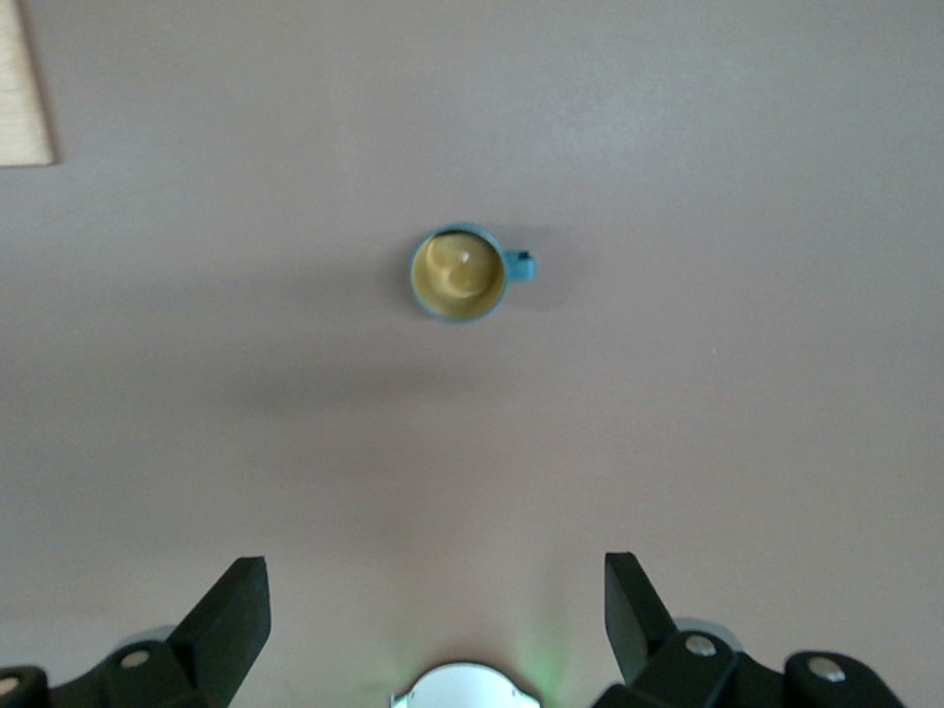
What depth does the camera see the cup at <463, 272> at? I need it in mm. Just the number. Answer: 565
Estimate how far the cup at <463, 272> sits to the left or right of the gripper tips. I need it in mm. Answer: right by 3
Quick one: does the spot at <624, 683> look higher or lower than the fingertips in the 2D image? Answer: lower
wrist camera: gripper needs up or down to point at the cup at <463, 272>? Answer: up
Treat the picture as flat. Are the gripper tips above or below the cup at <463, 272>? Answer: below
